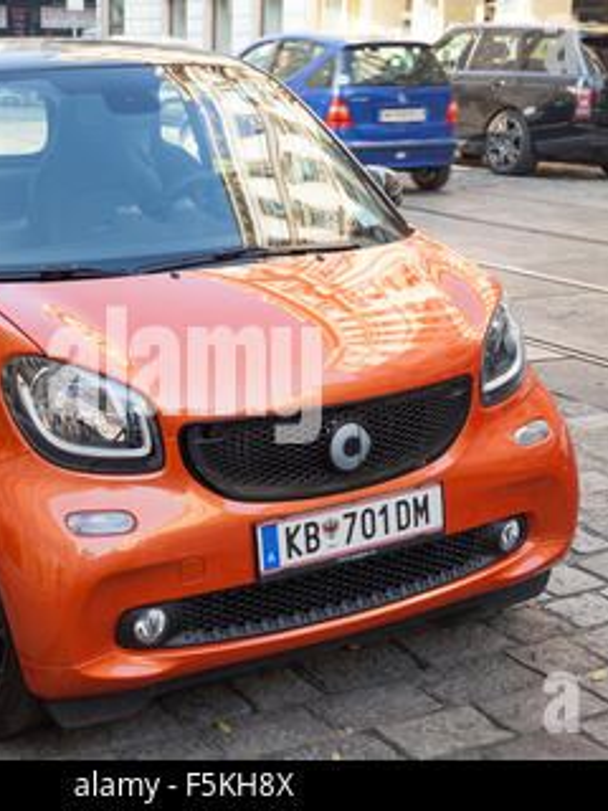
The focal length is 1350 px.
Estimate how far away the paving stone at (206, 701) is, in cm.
341.4
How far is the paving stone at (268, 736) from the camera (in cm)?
326.0
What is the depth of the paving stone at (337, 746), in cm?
316.2
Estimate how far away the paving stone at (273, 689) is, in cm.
348.2
